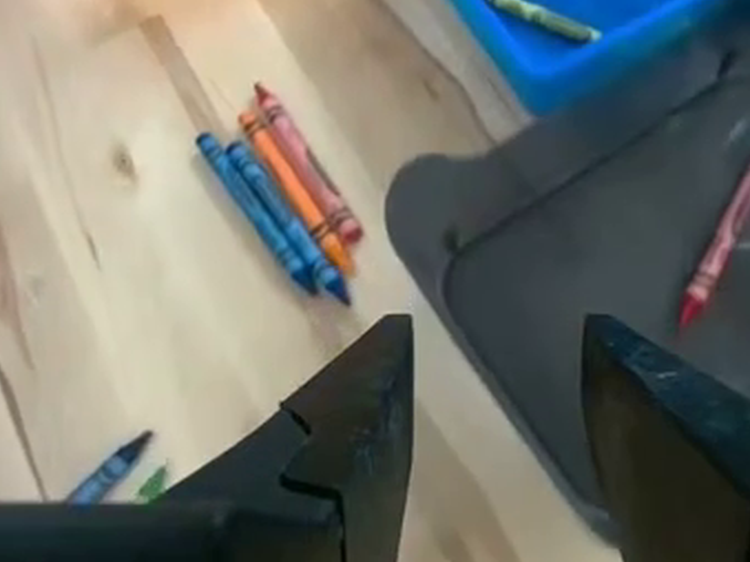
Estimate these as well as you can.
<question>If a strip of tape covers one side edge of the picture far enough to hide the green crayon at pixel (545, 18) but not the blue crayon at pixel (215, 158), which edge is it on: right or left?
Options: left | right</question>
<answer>right</answer>
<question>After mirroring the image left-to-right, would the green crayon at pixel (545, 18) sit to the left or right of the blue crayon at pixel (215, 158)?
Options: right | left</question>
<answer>left</answer>
